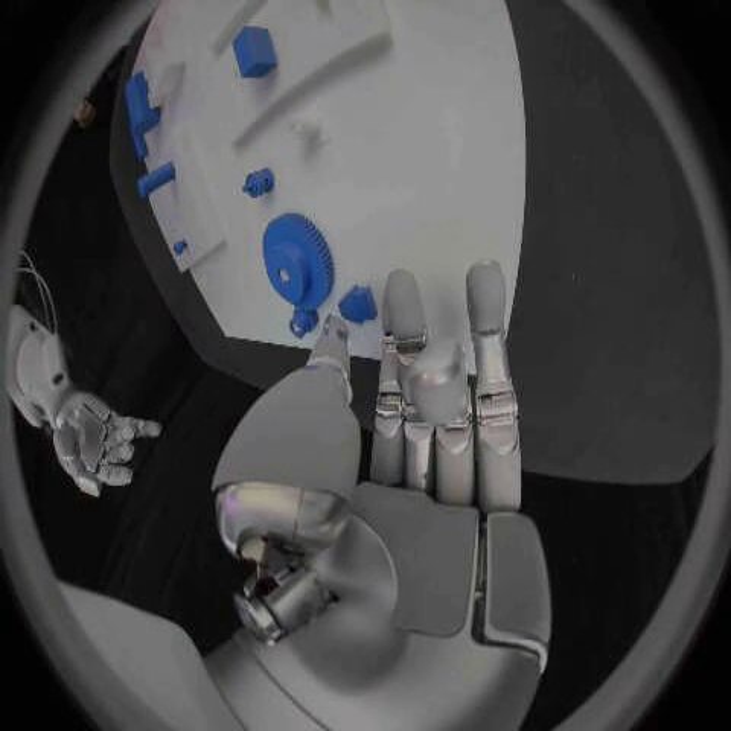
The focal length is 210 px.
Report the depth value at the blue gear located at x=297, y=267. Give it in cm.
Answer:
Looks like 12.6 centimetres.
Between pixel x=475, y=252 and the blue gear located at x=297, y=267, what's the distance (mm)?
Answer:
I get 109 millimetres.
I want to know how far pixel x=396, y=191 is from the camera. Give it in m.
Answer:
Pixel x=396, y=191 sits about 0.093 metres away.
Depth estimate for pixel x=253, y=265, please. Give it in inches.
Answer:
6.8 inches, roughly.
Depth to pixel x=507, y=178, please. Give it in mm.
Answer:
I'd estimate 66 millimetres.
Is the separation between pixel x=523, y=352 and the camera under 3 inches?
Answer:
no
